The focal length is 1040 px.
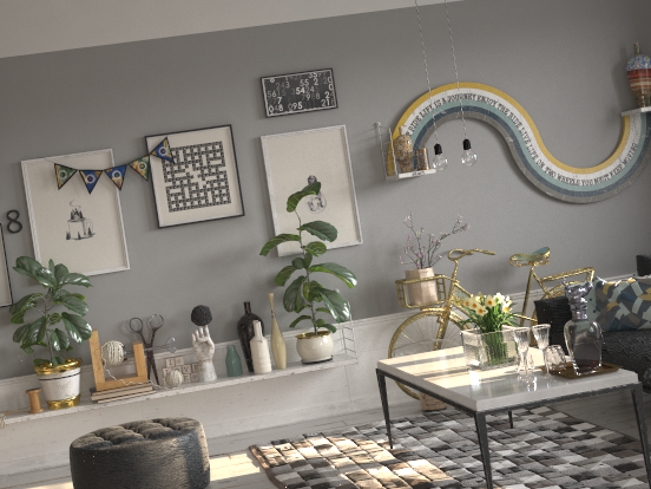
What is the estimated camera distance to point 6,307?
6.50 metres

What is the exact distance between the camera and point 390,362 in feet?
18.5

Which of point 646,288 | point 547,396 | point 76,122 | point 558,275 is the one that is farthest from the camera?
point 558,275

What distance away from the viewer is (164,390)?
6.48 metres

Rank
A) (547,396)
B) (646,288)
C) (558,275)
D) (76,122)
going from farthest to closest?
1. (558,275)
2. (76,122)
3. (646,288)
4. (547,396)

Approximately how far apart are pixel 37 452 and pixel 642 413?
150 inches

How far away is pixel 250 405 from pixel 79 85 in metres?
2.36

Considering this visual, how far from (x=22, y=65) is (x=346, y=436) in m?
3.08

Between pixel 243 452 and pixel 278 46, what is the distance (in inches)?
104

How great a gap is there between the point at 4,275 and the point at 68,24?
5.47 ft

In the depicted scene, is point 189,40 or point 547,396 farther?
point 189,40

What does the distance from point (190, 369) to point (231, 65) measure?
6.56ft

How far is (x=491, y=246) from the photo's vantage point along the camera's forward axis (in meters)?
7.25

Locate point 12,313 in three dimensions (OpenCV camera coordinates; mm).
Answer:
(-1904, 422, 6222)

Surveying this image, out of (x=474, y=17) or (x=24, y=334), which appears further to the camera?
(x=474, y=17)

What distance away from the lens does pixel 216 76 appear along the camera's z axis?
268 inches

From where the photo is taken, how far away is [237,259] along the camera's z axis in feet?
22.5

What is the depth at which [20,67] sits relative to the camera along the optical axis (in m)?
6.51

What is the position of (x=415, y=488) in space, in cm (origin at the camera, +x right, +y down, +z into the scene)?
(42, 114, 498)

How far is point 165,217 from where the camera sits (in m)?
6.71

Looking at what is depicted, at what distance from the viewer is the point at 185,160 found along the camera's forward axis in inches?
265

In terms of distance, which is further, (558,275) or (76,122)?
(558,275)

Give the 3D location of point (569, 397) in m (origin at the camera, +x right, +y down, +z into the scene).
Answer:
(1.00, 0.63, 4.43)
